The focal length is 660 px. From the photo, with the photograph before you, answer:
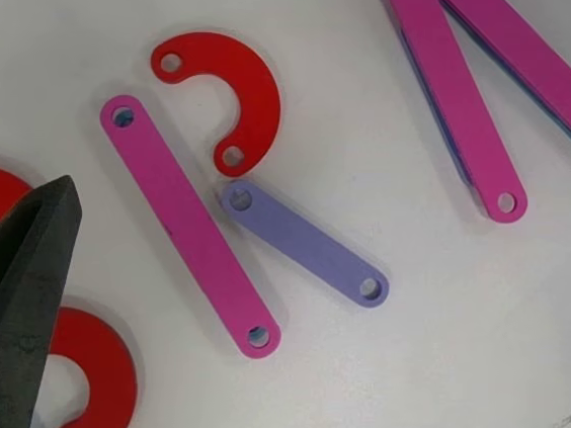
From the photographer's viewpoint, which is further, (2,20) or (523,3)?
(523,3)

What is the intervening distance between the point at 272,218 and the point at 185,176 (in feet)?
0.14

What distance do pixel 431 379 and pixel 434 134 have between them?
115mm

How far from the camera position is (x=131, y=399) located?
0.28 metres

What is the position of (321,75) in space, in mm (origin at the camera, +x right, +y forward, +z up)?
(17, 305, 64)

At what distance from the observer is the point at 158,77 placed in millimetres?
294

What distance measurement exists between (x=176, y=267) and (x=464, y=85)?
15.5 cm

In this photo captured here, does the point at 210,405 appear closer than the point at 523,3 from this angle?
Yes

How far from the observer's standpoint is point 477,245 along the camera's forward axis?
0.31 meters

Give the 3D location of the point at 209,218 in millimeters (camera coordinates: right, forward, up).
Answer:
(-34, 288, -2)

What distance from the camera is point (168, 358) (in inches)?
11.52

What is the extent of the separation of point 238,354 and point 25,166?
0.13m

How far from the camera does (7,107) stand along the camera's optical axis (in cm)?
29.0

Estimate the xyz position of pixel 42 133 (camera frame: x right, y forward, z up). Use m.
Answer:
(-0.109, 0.291, 0.036)

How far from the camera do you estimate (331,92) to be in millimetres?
305

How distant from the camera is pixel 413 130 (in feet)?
1.01

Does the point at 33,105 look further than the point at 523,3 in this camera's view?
No

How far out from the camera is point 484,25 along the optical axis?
302 mm

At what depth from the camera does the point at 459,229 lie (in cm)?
30.8

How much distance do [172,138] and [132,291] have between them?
0.235ft

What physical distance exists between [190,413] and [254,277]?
6.7 cm
